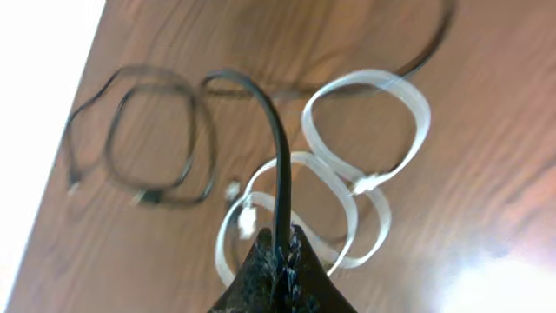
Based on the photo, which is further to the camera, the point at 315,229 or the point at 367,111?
the point at 315,229

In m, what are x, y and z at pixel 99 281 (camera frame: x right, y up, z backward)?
(-0.259, -0.185, -0.411)

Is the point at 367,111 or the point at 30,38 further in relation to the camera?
the point at 30,38

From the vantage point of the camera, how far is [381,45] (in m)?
0.258

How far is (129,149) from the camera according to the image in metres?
0.382

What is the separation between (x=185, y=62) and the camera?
0.343 metres

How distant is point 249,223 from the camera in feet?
1.030

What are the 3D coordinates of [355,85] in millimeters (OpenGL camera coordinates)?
(76, 66, -268)

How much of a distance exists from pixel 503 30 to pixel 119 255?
49.7cm

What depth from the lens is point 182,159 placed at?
34.8 centimetres

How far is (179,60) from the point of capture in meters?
0.346

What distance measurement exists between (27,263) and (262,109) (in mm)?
504

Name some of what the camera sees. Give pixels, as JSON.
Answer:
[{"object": "white cable", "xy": [358, 184]}, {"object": "black cable", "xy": [280, 156]}]

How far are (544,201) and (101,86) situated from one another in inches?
20.12

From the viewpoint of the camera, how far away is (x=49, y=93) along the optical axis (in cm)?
38.6

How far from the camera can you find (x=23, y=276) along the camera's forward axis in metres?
0.483

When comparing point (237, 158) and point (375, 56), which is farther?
point (237, 158)

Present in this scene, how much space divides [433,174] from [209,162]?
232 millimetres
